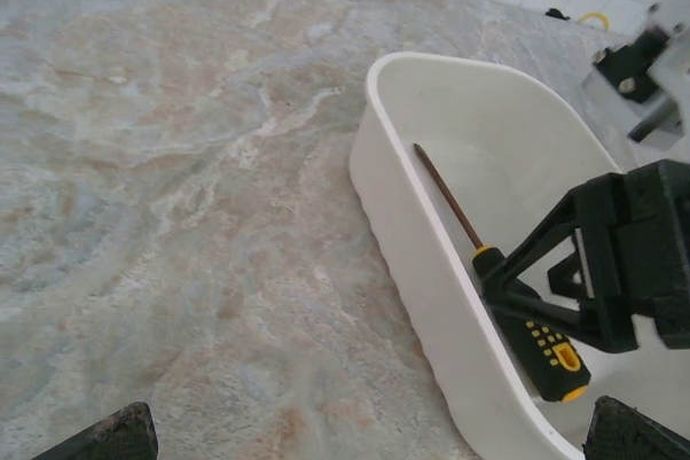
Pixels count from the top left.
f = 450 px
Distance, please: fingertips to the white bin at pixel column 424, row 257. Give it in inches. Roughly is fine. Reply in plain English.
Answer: The straight-line distance between the gripper tips and the white bin at pixel column 424, row 257 is 5 in.
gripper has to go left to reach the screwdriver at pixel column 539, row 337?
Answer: no
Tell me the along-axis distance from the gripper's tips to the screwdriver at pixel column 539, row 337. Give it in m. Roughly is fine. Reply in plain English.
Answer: Depth-wise, along the approach, the screwdriver at pixel column 539, row 337 lies in front of the fingers by 0.12 m.
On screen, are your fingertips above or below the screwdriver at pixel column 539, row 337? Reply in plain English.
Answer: The fingertips appear below the screwdriver at pixel column 539, row 337 in the 2D image.
